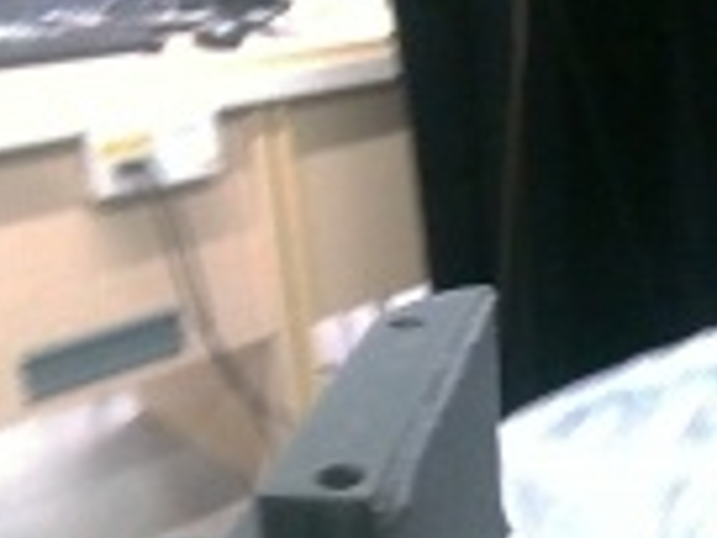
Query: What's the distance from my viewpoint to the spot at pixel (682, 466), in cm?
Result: 29.6
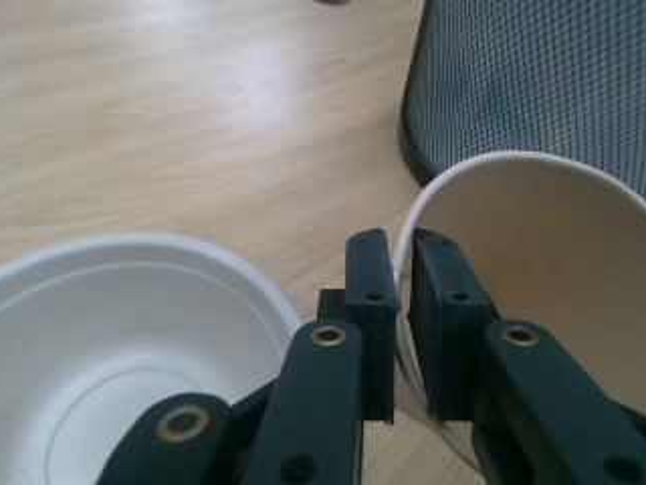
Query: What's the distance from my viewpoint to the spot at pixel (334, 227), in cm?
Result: 25.3
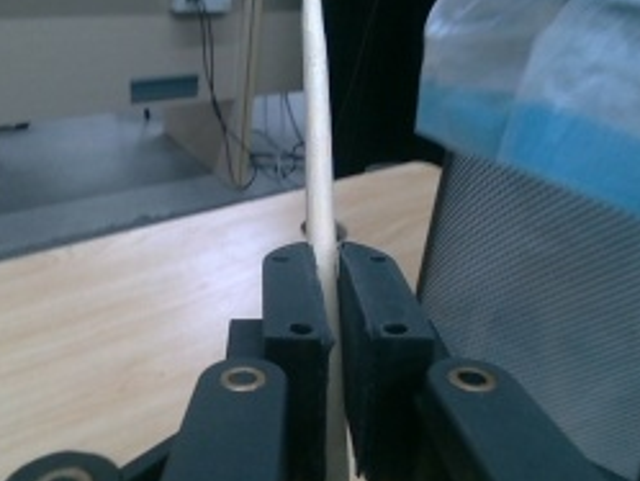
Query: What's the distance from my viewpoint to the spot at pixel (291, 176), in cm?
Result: 202.4
